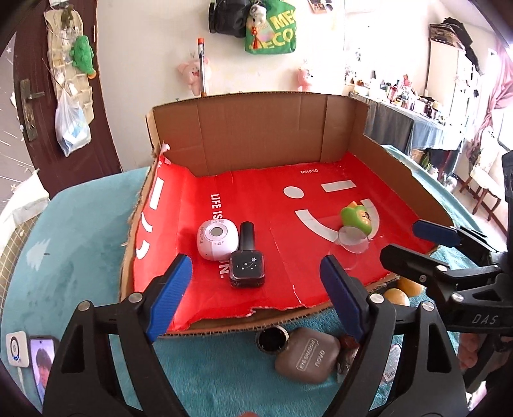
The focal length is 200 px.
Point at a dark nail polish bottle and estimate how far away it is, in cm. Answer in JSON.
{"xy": [248, 258], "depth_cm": 19.1}
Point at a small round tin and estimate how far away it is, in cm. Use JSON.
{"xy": [273, 338], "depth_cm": 12.9}
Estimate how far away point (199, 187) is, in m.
0.313
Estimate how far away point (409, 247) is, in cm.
21.0
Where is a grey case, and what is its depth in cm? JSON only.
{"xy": [308, 354], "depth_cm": 12.3}
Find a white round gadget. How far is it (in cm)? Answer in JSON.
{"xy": [218, 239], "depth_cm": 20.3}
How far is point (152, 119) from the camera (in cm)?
24.7
